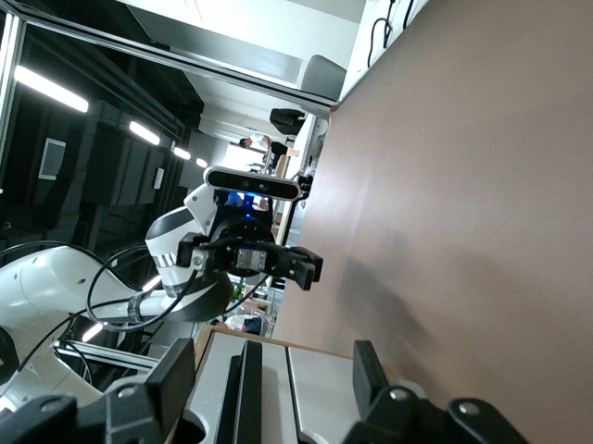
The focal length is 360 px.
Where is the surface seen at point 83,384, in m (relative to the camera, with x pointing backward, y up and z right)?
(-0.735, -0.334, -0.445)

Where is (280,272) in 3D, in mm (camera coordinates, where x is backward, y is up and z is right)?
(-365, -50, -19)

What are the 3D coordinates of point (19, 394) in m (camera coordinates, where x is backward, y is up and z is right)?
(-0.648, -0.312, -0.508)

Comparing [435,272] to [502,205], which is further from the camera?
[435,272]

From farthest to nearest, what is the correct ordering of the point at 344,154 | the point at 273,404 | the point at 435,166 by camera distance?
1. the point at 344,154
2. the point at 435,166
3. the point at 273,404

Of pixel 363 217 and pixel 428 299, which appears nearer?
pixel 428 299

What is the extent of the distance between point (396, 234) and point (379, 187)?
145 mm

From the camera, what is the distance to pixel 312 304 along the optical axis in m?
0.878

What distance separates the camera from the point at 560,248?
216 millimetres

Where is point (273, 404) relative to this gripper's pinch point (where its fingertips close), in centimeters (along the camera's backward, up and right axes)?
(-10.3, -7.6, -0.8)

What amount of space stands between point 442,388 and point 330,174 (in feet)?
2.829

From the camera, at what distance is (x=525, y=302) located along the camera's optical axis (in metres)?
0.232

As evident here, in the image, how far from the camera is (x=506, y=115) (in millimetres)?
302

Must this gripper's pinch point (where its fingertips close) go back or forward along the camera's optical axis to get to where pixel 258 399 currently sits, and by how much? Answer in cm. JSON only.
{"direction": "forward", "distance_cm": 7.5}

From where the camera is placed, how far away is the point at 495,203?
11.34 inches

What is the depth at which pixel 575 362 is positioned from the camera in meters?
0.189

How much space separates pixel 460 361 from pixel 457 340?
1.7 cm

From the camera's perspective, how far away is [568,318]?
0.200 m

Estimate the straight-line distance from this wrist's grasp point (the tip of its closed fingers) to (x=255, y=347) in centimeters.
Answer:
14.3

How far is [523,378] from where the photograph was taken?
0.218 metres

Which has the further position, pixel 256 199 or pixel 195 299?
pixel 195 299

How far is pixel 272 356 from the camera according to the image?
33.8cm

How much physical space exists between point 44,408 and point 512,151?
0.322m

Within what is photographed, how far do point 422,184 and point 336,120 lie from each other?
0.883 meters

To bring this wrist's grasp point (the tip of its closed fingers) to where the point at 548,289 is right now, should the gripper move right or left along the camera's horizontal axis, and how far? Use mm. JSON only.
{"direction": "right", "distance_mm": 164}

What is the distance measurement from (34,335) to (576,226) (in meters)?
0.826

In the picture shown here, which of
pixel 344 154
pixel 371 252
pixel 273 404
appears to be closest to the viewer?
pixel 273 404
